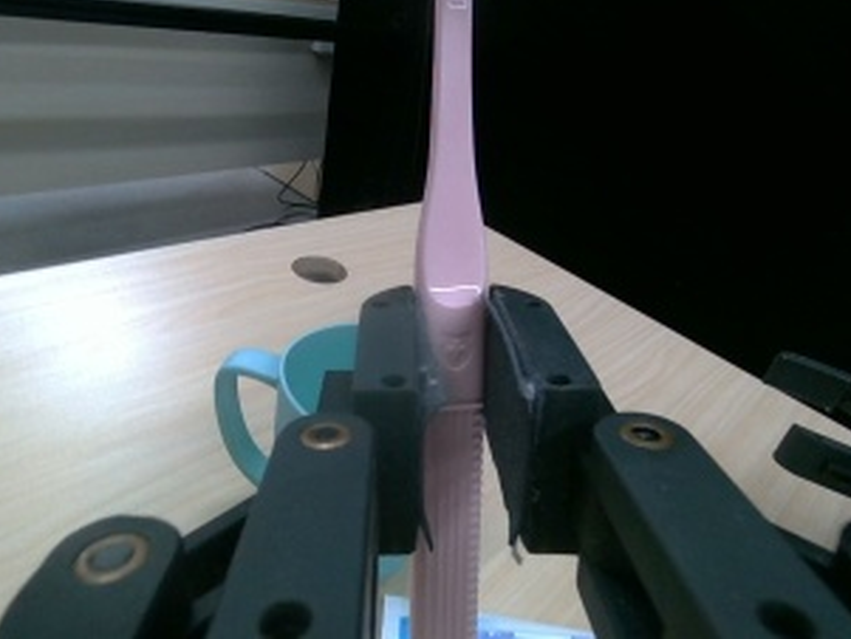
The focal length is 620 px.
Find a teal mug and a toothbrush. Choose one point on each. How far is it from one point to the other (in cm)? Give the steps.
Teal mug: at (295, 368), depth ≈ 27.4 cm
Toothbrush: at (456, 501), depth ≈ 9.7 cm
Gap across the image ≈ 5.4 cm
Depth gap = 27.4 - 9.7 = 17.7 cm
Total distance = sqrt(gap across the image^2 + depth gap^2) = sqrt(5.4^2 + 17.7^2) = 18.5 cm
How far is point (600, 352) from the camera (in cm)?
52.2
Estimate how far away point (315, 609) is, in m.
0.048
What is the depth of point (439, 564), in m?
0.098
